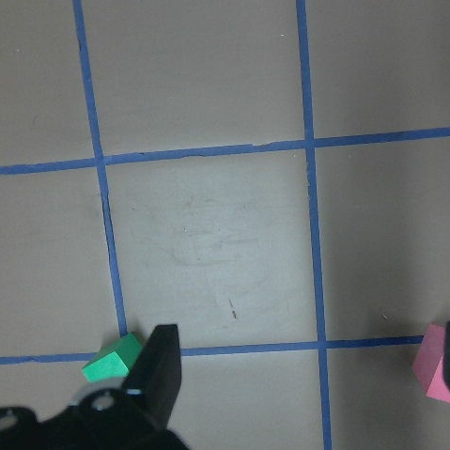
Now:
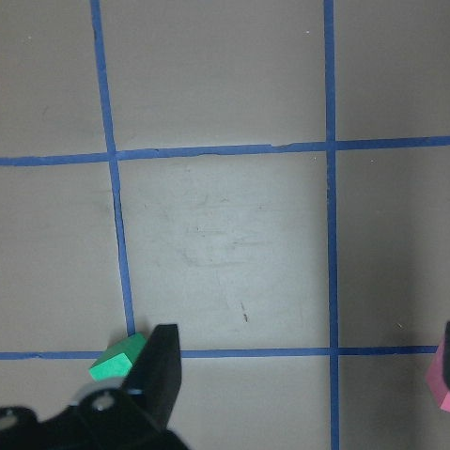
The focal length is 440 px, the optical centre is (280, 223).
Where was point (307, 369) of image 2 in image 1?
[297, 363]
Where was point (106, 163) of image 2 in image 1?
[94, 169]
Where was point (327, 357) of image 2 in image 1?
[316, 351]
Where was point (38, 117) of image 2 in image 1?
[28, 127]
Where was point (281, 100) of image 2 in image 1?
[260, 101]
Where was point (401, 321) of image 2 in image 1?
[386, 313]
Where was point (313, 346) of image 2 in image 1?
[301, 340]
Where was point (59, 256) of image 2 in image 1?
[51, 260]
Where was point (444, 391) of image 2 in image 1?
[430, 378]
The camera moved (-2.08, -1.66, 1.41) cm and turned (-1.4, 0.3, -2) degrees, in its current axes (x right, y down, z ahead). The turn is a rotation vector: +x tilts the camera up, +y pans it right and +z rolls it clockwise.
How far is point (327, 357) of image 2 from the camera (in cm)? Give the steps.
Same point in image 1: (316, 351)
Lens distortion: small
With the camera's turn undone = (316, 351) rotated by (1.4, -0.3, 2) degrees = (309, 341)
Disparity in x = 309 − 327 = -18 px
Pixels from centre = 309 − 280 = 29 px
Depth = (focal length × move right − pixels from centre × move ahead) ÷ disparity = (440 × (-2.08) − 29 × 1.41) ÷ (-18) = (-915.2 − 40.89) ÷ (-18) = -956.09 ÷ (-18) = 53.1 cm
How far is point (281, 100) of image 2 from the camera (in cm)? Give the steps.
Same point in image 1: (260, 101)
Lens distortion: small
With the camera's turn undone = (260, 101) rotated by (1.4, -0.3, 2) degrees = (262, 89)
Disparity in x = 262 − 281 = -19 px
Pixels from centre = 262 − 280 = -18 px
Depth = (focal length × move right − pixels from centre × move ahead) ÷ disparity = (440 × (-2.08) − (-18) × 1.41) ÷ (-19) = (-915.2 − (-25.38)) ÷ (-19) = -889.82 ÷ (-19) = 46.8 cm
